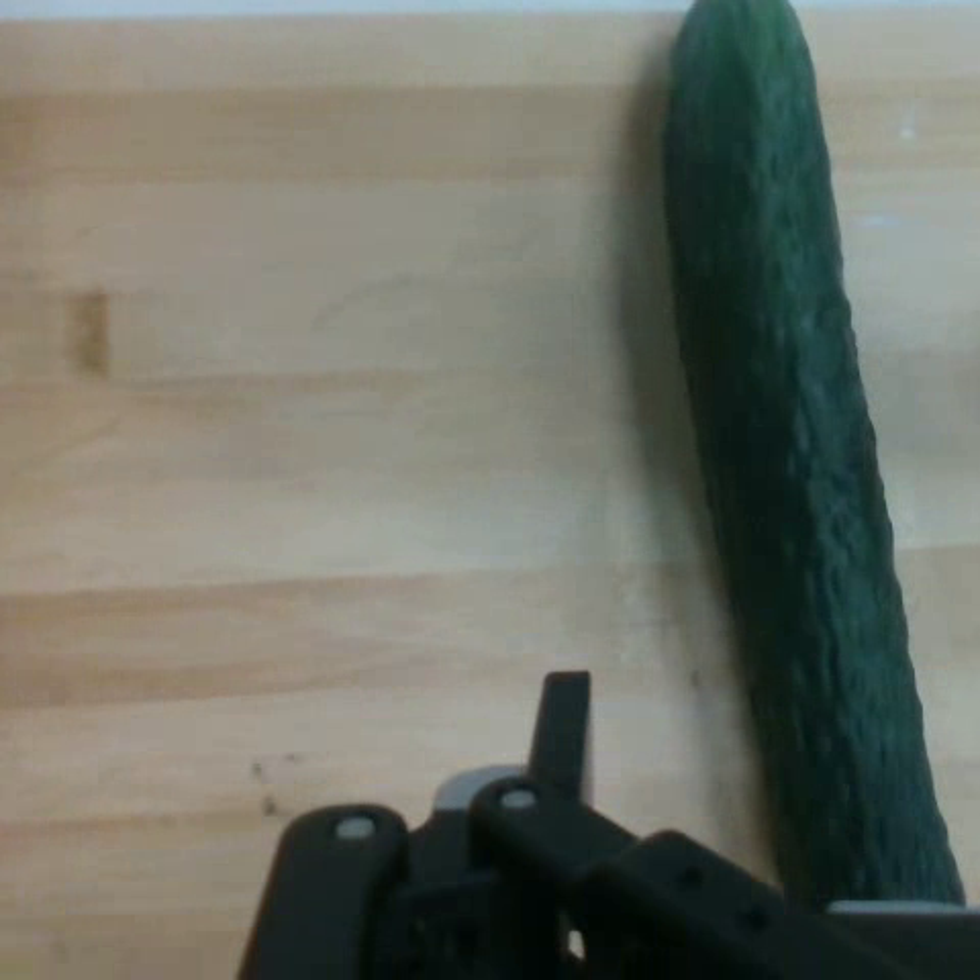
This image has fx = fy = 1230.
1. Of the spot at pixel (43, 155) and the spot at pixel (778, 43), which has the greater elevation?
The spot at pixel (778, 43)
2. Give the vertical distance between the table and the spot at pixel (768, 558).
About 3.2 centimetres
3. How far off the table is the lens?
About 28.2 centimetres
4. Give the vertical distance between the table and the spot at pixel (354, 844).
About 15.6 centimetres
